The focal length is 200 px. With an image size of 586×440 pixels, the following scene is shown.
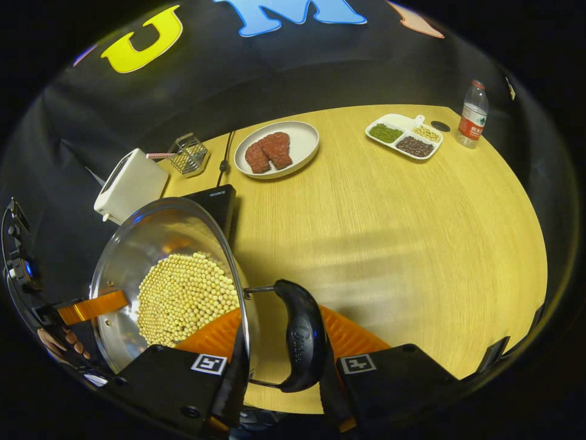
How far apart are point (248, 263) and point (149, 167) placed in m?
0.453

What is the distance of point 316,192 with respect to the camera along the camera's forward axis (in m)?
0.356

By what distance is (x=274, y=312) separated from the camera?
9.85 inches

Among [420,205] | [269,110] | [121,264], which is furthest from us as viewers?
[269,110]

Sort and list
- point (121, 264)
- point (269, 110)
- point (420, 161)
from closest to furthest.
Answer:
point (121, 264) < point (420, 161) < point (269, 110)

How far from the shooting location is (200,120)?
527 millimetres

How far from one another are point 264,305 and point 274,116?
1.935 feet

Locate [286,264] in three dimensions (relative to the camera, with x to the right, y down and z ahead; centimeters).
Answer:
(-1.0, 7.9, 29.8)

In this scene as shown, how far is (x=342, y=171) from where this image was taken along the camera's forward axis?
363 millimetres

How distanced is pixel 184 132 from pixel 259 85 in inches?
13.04

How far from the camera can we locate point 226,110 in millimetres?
511

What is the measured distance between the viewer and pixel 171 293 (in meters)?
0.185

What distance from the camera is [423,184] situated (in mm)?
294

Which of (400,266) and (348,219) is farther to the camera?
(348,219)

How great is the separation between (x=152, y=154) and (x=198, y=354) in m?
0.527

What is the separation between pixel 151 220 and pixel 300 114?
1.794 feet

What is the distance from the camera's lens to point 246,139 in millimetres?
464

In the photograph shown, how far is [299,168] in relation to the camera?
0.400 m

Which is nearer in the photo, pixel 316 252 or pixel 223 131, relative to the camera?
pixel 316 252

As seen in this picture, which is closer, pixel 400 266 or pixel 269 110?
pixel 400 266

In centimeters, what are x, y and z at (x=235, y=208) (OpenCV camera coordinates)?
(-11.7, -2.7, 39.2)

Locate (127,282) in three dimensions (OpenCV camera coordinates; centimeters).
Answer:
(-23.3, 9.8, 19.0)

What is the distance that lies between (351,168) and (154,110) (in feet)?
2.183
